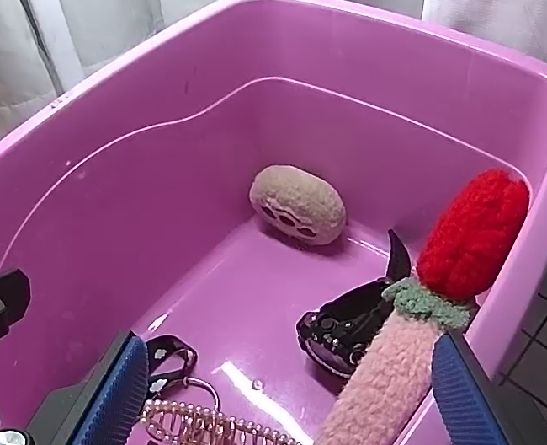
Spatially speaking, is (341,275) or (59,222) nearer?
(59,222)

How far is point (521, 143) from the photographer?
267 mm

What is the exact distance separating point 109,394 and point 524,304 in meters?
0.13

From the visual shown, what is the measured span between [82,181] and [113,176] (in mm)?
23

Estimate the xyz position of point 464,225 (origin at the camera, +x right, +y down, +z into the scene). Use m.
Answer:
(0.080, 0.001, 0.208)

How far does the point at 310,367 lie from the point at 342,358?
0.05m

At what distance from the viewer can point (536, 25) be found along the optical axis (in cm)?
23.6

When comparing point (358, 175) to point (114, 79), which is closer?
point (114, 79)

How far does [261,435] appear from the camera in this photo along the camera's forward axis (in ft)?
0.93

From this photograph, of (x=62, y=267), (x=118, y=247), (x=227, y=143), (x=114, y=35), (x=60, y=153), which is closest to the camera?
(x=60, y=153)

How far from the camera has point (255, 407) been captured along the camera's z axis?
13.05 inches

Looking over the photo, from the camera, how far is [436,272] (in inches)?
8.31

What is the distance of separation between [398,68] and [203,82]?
128 mm

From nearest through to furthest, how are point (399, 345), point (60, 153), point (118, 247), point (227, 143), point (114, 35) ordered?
1. point (399, 345)
2. point (60, 153)
3. point (118, 247)
4. point (227, 143)
5. point (114, 35)

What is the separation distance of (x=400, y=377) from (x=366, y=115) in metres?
0.20

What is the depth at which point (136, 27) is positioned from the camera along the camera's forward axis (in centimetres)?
54.2

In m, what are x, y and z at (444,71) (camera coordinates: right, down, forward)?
(0.098, -0.087, 0.279)

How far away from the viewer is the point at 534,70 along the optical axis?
23.9 centimetres

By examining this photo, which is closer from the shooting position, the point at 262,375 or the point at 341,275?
the point at 262,375

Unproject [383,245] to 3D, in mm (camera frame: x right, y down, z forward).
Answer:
(85, 18, 398)

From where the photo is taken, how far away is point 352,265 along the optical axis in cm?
39.7

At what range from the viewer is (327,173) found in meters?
0.40

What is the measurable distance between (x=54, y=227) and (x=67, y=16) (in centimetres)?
28.5
